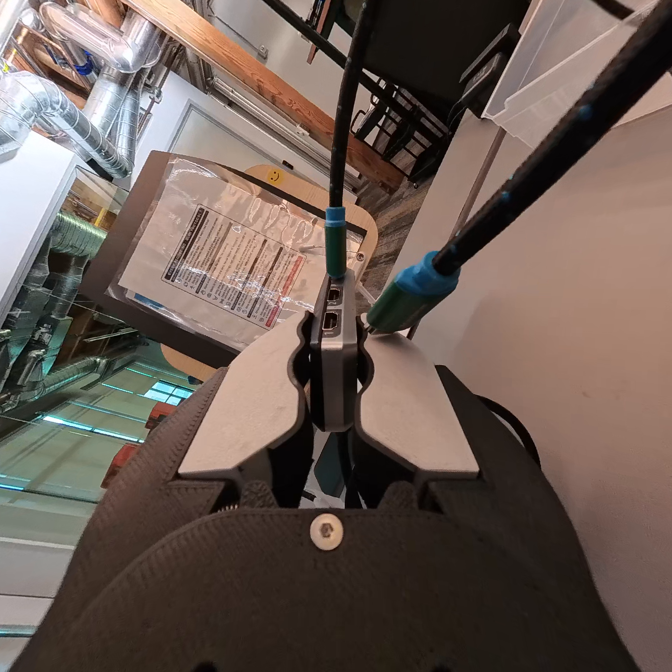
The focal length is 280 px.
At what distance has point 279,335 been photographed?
0.109m

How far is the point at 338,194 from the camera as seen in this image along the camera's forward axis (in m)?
0.124

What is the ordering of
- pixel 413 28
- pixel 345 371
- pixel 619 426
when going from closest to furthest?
pixel 345 371 → pixel 619 426 → pixel 413 28

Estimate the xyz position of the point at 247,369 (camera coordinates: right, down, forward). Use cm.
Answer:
(-2.9, 1.1, 9.3)

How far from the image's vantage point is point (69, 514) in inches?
99.32

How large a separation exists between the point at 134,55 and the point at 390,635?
3.646 m

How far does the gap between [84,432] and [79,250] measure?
9.269ft

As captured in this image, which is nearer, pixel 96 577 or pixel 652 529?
pixel 96 577

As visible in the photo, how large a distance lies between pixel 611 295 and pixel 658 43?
27.5 centimetres

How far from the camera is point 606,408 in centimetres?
21.2

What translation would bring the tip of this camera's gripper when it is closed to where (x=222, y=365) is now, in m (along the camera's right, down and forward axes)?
(-0.170, 0.054, 0.279)

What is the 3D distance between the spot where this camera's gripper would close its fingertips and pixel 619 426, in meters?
0.224

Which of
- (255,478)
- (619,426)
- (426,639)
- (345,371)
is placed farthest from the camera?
(619,426)

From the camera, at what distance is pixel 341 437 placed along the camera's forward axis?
13.5 centimetres

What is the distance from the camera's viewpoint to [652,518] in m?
0.172

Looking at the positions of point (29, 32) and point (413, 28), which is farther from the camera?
point (29, 32)

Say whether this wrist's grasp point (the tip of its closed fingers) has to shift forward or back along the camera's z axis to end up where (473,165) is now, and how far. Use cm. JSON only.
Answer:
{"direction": "forward", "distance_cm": 37.2}

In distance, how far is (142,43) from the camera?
91.14 inches

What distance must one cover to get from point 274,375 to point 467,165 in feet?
2.034

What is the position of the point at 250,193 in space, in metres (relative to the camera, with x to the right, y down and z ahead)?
(-0.129, -0.213, 0.423)

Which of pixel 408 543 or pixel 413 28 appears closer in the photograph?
pixel 408 543

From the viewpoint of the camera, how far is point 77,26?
2.151 m

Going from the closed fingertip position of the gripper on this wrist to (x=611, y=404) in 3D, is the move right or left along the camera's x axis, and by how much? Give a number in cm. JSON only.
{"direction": "right", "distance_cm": 20.6}

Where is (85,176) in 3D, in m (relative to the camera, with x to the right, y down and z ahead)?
(-2.008, -1.280, 2.263)

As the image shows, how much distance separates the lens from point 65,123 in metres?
2.098

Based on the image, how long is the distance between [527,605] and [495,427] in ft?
0.124

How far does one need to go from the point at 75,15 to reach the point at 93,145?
92.7 centimetres
